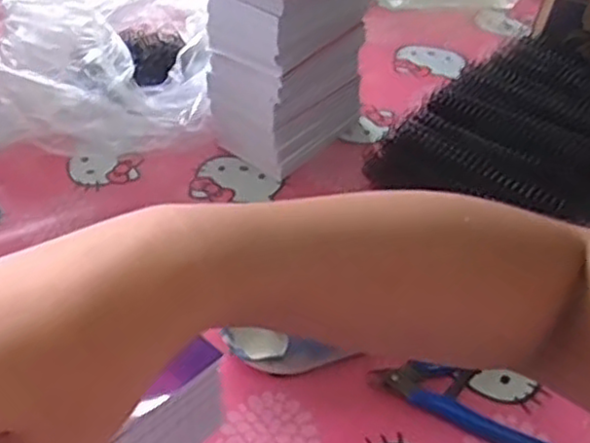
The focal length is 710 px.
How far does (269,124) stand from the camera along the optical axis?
636mm

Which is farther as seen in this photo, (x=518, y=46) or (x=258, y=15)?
(x=518, y=46)

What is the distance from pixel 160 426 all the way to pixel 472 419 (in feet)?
0.87

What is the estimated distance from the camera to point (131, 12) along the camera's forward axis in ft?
2.60

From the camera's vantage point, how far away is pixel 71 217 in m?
0.61

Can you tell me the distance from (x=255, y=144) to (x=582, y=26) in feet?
1.26

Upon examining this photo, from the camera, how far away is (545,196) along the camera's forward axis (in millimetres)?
665

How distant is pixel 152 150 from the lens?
682 mm

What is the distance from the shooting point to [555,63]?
2.520 feet

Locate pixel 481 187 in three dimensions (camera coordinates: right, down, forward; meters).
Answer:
(0.164, -0.032, 0.670)

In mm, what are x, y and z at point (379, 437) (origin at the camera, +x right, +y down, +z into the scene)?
(53, 141, 496)

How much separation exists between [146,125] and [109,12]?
0.23 meters

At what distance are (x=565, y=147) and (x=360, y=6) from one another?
0.22m

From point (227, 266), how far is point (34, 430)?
0.242 feet

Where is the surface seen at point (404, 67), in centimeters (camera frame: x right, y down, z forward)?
(12.6, -18.1, 85.0)

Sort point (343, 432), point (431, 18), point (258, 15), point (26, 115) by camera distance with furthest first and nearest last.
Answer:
point (431, 18) → point (26, 115) → point (258, 15) → point (343, 432)

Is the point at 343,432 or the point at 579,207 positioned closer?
the point at 343,432

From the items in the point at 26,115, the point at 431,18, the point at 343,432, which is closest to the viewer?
the point at 343,432

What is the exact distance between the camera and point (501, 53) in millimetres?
780

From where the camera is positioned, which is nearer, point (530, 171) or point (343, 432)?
point (343, 432)

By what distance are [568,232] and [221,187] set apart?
15.42 inches

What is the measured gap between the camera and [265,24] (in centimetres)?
57.1

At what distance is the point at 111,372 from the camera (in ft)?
0.69
